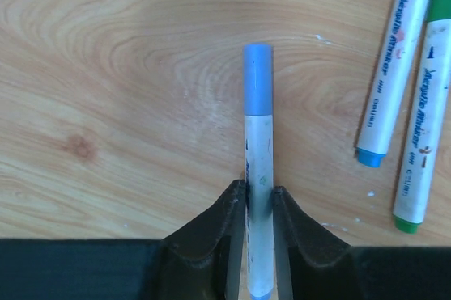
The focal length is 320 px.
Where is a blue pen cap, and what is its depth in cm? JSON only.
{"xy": [257, 53], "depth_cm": 13.2}
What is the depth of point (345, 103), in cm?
14.4
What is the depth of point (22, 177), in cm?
16.1
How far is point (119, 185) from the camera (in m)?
0.16
